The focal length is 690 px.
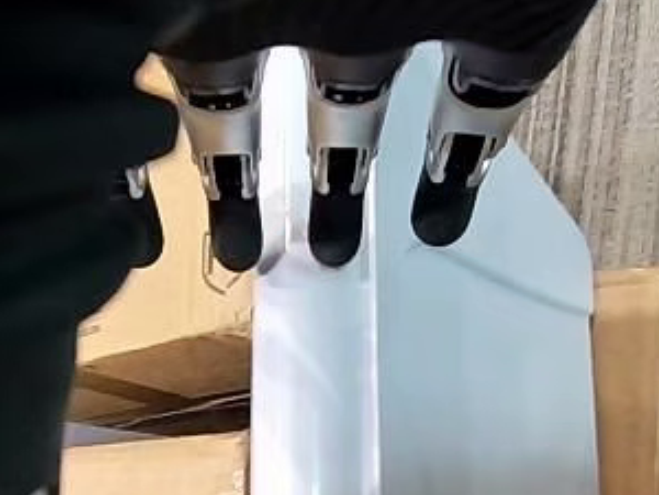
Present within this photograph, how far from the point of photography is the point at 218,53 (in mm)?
97

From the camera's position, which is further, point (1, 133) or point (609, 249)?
point (609, 249)

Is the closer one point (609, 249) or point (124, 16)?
point (124, 16)

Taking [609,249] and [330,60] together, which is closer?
[330,60]

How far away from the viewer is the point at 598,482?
408 millimetres

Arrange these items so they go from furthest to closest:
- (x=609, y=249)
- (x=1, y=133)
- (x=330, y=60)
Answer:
1. (x=609, y=249)
2. (x=330, y=60)
3. (x=1, y=133)

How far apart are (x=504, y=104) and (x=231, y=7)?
0.06 m

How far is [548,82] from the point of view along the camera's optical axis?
76.7 cm

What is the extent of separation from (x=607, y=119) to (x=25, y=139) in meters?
0.73

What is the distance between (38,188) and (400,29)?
46 mm

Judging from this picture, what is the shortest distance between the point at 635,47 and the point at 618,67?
2.2 cm

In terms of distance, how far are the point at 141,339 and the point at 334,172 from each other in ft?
0.43

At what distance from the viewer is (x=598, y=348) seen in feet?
1.45

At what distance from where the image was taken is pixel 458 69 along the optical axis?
0.378 ft

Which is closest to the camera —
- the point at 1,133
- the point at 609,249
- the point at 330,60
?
the point at 1,133

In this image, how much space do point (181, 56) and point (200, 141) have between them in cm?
3.2

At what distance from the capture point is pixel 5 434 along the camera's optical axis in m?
0.06

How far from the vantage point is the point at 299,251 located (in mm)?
174

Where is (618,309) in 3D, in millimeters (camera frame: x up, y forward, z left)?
(-40, 443, -181)

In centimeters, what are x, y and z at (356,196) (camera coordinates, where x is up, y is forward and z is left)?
(1.1, 15.8, -0.6)

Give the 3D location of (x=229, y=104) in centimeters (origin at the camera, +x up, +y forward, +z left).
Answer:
(2.5, 12.9, 1.8)

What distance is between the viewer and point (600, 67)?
0.74m

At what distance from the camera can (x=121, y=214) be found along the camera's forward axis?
6.3 cm
